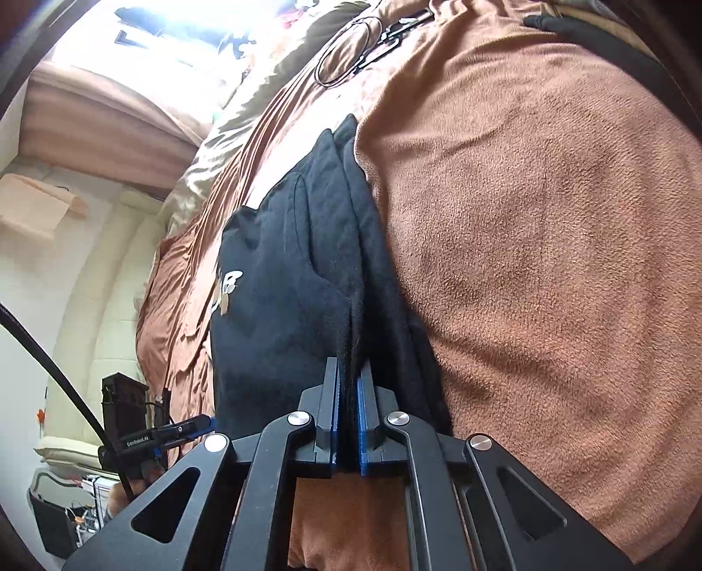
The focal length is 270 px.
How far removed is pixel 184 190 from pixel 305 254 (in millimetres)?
1267

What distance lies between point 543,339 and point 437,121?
7.14 inches

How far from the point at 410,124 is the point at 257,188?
399 millimetres

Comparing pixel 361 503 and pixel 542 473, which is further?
pixel 361 503

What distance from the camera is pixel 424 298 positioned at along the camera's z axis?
5.96 inches

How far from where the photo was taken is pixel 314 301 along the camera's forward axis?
17.5 cm

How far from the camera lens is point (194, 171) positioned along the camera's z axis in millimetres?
1024

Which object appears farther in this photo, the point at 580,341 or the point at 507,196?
the point at 507,196

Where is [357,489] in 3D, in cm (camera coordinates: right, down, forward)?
(0.5, 12.9, 14.7)

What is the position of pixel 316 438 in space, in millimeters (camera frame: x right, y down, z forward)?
(-10, 43, 74)

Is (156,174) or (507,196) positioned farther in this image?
(156,174)

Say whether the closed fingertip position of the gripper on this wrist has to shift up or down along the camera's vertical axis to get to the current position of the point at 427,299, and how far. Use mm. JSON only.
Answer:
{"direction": "up", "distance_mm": 33}

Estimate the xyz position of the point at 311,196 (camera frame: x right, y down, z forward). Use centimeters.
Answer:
(-3.6, -9.2, 24.8)

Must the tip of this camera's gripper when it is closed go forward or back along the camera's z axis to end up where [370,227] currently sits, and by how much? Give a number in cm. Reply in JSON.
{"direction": "forward", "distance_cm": 4.9}

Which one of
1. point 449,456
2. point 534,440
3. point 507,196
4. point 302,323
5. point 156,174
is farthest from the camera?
point 156,174

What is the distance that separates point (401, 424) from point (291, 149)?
0.477m

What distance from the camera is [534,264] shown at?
112mm

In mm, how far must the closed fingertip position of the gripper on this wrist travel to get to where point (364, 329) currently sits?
25

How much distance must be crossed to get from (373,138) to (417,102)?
2.42 inches

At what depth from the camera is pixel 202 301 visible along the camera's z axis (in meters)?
0.608

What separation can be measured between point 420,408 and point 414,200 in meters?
0.130

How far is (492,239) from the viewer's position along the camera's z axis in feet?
0.429

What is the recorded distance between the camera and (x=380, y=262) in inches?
6.44

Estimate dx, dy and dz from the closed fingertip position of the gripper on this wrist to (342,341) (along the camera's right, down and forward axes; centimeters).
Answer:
(-0.5, -1.3, 0.4)

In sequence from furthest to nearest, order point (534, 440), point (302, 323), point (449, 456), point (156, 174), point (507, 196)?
point (156, 174) > point (302, 323) > point (507, 196) > point (534, 440) > point (449, 456)

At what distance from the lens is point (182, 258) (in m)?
1.029

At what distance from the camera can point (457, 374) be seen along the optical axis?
0.127 metres
